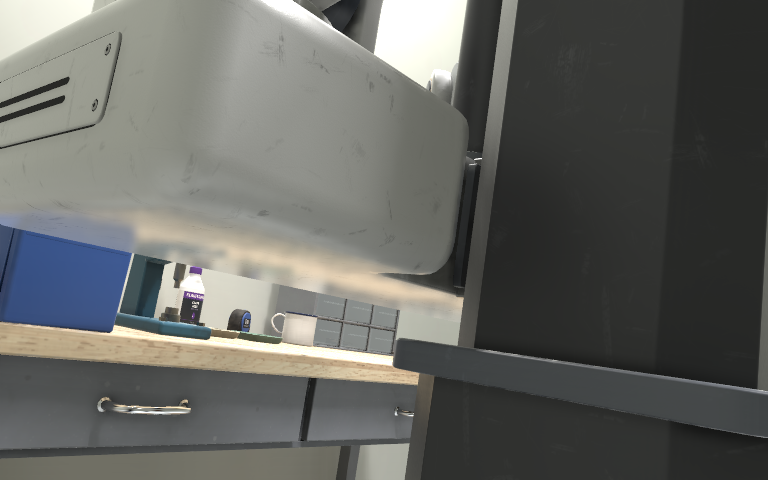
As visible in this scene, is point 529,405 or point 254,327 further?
point 254,327

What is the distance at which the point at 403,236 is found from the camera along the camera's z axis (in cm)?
28.1

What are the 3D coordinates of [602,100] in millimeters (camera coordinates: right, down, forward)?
(107, -68, 307)

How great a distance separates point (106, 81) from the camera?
0.23 meters

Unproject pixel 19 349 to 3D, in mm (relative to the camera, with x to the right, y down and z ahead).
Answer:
(-437, 131, 755)

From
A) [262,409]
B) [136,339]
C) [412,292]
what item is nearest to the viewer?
[412,292]

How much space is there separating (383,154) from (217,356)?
0.77 m

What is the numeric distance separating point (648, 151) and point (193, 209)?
0.20 metres

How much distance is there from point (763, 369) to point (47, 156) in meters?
0.32

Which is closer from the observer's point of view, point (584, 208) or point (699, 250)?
point (699, 250)

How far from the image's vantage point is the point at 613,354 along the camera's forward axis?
277 millimetres

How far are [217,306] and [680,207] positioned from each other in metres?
1.55

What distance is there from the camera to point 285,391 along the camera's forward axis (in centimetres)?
113.7

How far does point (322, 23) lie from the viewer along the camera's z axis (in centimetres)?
24.7

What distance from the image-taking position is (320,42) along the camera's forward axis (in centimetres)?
24.1

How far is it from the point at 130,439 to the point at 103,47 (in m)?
0.82

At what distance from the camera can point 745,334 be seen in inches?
10.65

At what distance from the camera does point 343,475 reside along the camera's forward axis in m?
1.94

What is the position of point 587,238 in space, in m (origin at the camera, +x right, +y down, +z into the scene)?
(0.096, -0.001, 0.297)

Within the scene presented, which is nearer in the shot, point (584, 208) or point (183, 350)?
point (584, 208)

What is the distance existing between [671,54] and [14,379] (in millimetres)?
834

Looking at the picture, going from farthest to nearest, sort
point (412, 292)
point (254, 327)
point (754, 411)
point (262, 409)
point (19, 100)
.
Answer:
point (254, 327)
point (262, 409)
point (412, 292)
point (19, 100)
point (754, 411)

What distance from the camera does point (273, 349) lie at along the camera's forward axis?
112.2cm
